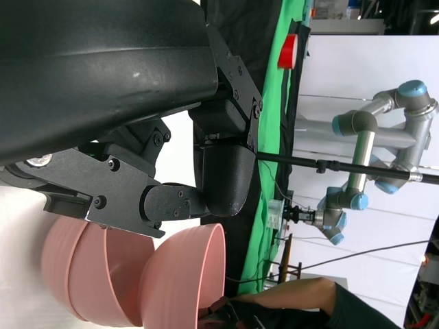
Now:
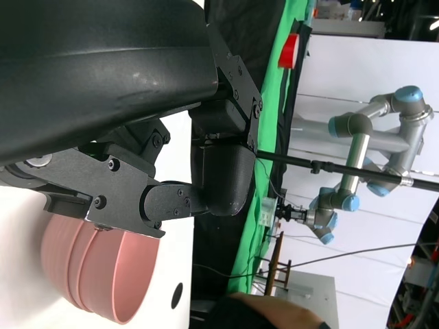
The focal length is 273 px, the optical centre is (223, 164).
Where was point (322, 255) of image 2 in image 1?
[332, 256]
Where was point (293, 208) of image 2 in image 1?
[301, 210]
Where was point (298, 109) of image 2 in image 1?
[300, 109]
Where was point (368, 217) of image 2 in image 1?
[378, 215]
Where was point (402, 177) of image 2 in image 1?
[410, 173]
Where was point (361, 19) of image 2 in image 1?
[360, 17]
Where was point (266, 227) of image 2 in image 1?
[274, 230]
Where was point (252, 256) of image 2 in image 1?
[262, 259]
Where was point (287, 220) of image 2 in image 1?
[295, 222]
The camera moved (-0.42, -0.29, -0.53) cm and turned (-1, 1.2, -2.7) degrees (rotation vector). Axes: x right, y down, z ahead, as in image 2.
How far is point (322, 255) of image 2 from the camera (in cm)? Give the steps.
In image 1: (332, 256)
Lens distortion: small
Without the rotation = (332, 256) rotated by (1, -1.2, 2.7) degrees = (321, 255)
Disparity in x = 321 - 322 = -1 px, too small to triangulate
Depth by eye: about 201.3 cm
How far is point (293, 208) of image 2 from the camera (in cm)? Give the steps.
In image 1: (301, 210)
Lens distortion: small
Without the rotation = (301, 210) rotated by (1, -1.2, 2.7) degrees = (293, 208)
Disparity in x = 293 - 293 = 0 px, too small to triangulate
Depth by eye: about 135.5 cm
